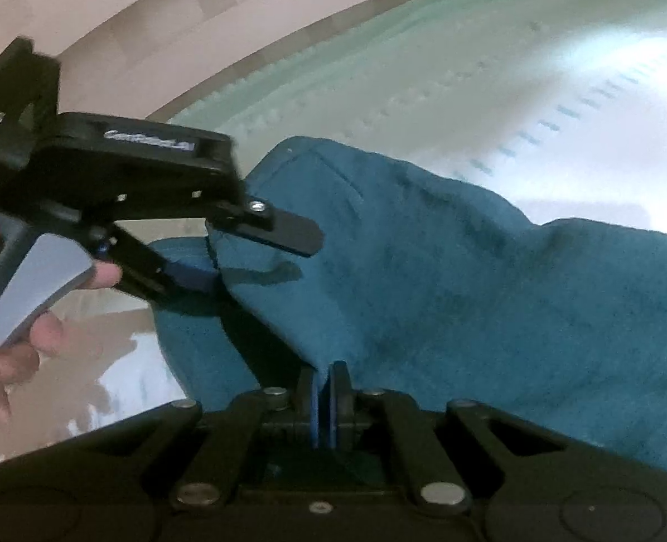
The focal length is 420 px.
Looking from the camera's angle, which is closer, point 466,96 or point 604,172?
point 604,172

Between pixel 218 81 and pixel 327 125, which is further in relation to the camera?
pixel 218 81

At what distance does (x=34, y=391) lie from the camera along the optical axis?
28.4 centimetres

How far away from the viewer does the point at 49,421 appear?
0.25 meters

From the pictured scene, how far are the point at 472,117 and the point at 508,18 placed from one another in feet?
0.88

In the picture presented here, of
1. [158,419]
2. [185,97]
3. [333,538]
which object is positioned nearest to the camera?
[333,538]

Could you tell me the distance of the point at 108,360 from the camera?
271 mm

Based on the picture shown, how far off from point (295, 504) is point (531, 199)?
0.23m

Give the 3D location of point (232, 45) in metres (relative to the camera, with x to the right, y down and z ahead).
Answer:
(-0.141, -0.323, 0.519)

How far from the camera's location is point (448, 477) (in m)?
0.06

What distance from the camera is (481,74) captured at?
0.35 m

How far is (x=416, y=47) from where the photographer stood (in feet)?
1.46

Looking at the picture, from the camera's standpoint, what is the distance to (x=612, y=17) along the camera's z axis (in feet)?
1.19

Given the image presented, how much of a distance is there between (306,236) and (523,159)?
16.5 centimetres

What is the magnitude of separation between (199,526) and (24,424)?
33.0cm

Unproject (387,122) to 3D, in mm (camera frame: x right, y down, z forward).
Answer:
(47, -129, 344)

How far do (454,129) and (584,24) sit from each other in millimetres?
286

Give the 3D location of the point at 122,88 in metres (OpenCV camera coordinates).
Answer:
(-0.300, -0.266, 0.501)

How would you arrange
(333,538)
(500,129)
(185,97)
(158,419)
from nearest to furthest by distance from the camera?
(333,538), (158,419), (500,129), (185,97)

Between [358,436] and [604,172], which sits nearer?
[358,436]

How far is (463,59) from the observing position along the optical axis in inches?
15.06

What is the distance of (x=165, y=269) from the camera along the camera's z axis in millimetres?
213

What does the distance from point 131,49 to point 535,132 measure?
0.52m
